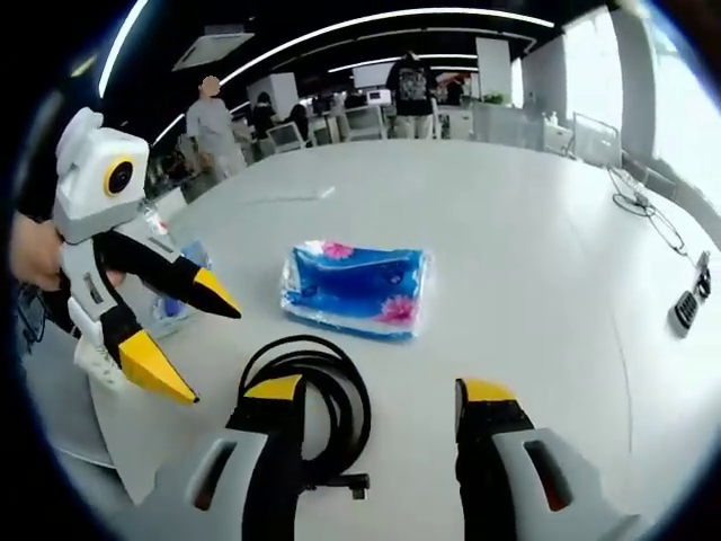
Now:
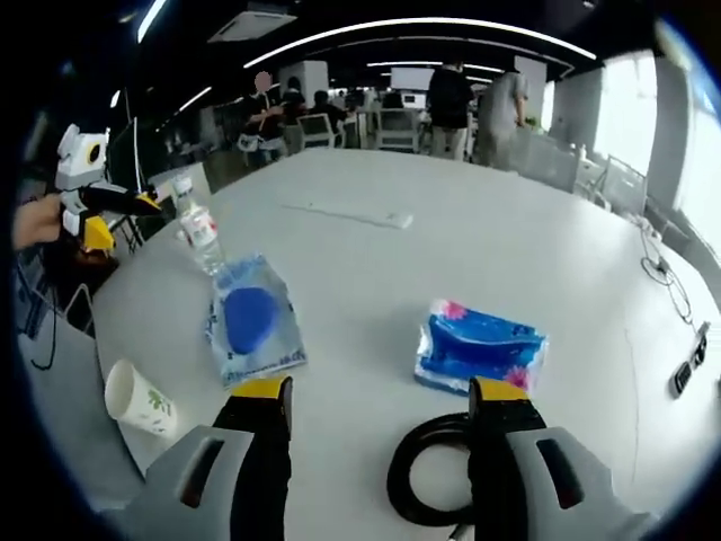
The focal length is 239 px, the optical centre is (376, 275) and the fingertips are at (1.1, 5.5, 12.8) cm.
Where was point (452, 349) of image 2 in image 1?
[322, 283]
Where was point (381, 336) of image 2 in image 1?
[269, 283]
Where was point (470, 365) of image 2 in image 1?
[344, 299]
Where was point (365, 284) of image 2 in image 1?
[271, 246]
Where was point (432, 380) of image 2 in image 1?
[299, 315]
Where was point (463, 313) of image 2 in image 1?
[349, 253]
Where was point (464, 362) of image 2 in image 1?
[338, 296]
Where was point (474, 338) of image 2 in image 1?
[338, 265]
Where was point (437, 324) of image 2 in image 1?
[300, 256]
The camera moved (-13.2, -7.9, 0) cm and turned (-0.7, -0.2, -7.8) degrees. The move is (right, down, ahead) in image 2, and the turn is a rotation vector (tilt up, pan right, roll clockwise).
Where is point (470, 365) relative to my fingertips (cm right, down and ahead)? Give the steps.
Match in image 1: (344, 299)
Lens distortion: too large to triangulate
Estimated depth ≈ 22.3 cm
Right of the camera ≈ 9.8 cm
Down from the camera ≈ 9.4 cm
From the fingertips = (right, down, depth) − fingertips = (9.8, 9.4, 22.3) − (1.1, 5.5, 12.8) = (8.7, 3.9, 9.5) cm
Between the fingers? no
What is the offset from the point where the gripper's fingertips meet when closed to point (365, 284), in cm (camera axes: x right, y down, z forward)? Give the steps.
Match in image 1: (271, 246)
Lens distortion: too large to triangulate
Estimated depth ≈ 32.9 cm
Right of the camera = (x − centre x) × depth ÷ focal length = (365 − 376) × 32.9 ÷ 239 = -1.5 cm
Down from the camera = (y − centre y) × depth ÷ focal length = (284 − 275) × 32.9 ÷ 239 = 1.2 cm
From the fingertips = (right, down, depth) − fingertips = (-1.5, 1.2, 32.9) − (1.1, 5.5, 12.8) = (-2.6, -4.3, 20.1) cm
Between the fingers? no
